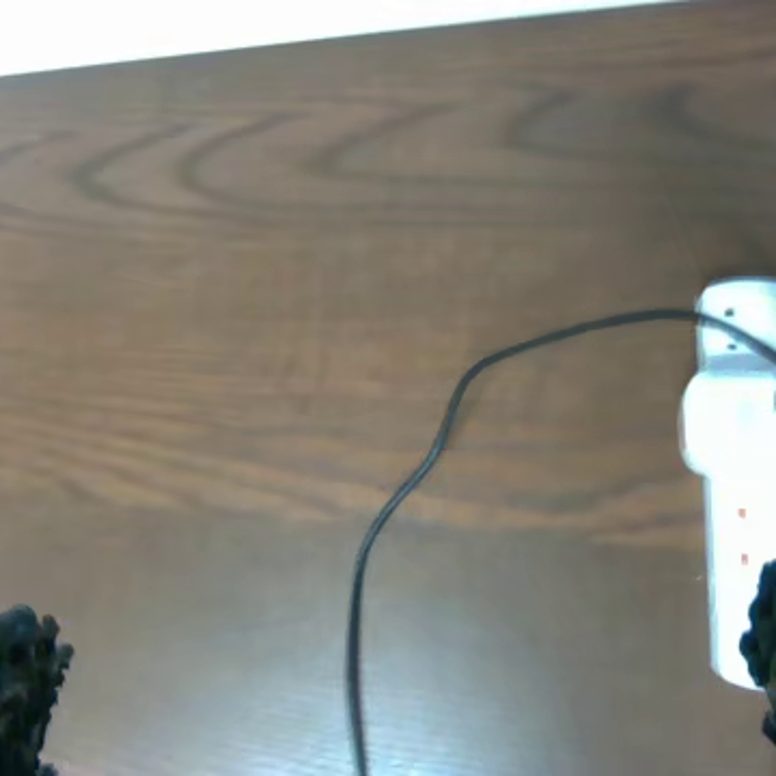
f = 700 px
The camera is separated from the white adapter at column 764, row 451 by 325 millimeters.
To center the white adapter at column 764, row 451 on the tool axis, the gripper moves 182 millimeters right and 92 millimeters down.
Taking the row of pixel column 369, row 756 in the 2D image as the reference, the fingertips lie above it.
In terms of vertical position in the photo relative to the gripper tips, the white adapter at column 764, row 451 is further up.
